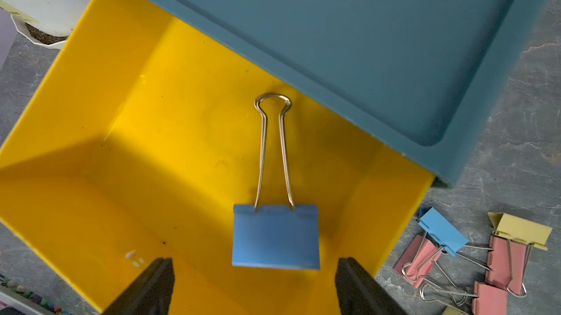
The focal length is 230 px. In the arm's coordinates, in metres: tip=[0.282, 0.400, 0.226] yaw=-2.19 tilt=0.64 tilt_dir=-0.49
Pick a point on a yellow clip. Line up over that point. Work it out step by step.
Yellow clip: pixel (514, 228)
Going straight down, the gripper lands at: (259, 247)
Error right in the image ≈ 0.282 m
Error up in the image ≈ -0.010 m, after correcting for the viewing angle (in raw pixels, the point is above the landing spot)
Image right, in the arm's axes = (cos(yaw), sin(yaw)) = (cos(-2.19), sin(-2.19)) = (-0.580, -0.814)
Image up, in the arm's axes = (-sin(yaw), cos(yaw)) = (0.814, -0.580)
Move = error right × image right + error up × image up = 0.282 × (-0.580, -0.814) + (-0.010) × (0.814, -0.580) = (-0.172, -0.224) m
Goal = tip + move = (0.282, 0.400) + (-0.172, -0.224) = (0.110, 0.176) m
Distance to move = √((-0.172)² + (-0.224)²) = 0.282 m
Lined up before the move (within 0.02 m)? 0.282 ≥ 0.02, so no
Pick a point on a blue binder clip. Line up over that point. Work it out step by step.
Blue binder clip: pixel (276, 231)
Going straight down, the gripper lands at: (259, 247)
Error right in the image ≈ 0.010 m
Error up in the image ≈ 0.008 m
Image right, in the arm's axes = (cos(yaw), sin(yaw)) = (cos(-2.19), sin(-2.19)) = (-0.580, -0.814)
Image up, in the arm's axes = (-sin(yaw), cos(yaw)) = (0.814, -0.580)
Move = error right × image right + error up × image up = 0.010 × (-0.580, -0.814) + 0.008 × (0.814, -0.580) = (0.001, -0.013) m
Goal = tip + move = (0.282, 0.400) + (0.001, -0.013) = (0.283, 0.387) m
Distance to move = √(0.001² + (-0.013)²) = 0.013 m
Lined up before the move (within 0.02 m)? 0.013 < 0.02, so yes
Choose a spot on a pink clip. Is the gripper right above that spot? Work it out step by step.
Pink clip: pixel (489, 304)
Going straight down, the gripper lands at: (259, 247)
Error right in the image ≈ 0.247 m
Error up in the image ≈ -0.088 m
Image right, in the arm's axes = (cos(yaw), sin(yaw)) = (cos(-2.19), sin(-2.19)) = (-0.580, -0.814)
Image up, in the arm's axes = (-sin(yaw), cos(yaw)) = (0.814, -0.580)
Move = error right × image right + error up × image up = 0.247 × (-0.580, -0.814) + (-0.088) × (0.814, -0.580) = (-0.215, -0.150) m
Goal = tip + move = (0.282, 0.400) + (-0.215, -0.150) = (0.067, 0.250) m
Distance to move = √((-0.215)² + (-0.150)²) = 0.262 m
Lined up (within 0.02 m)? 0.262 ≥ 0.02, so no
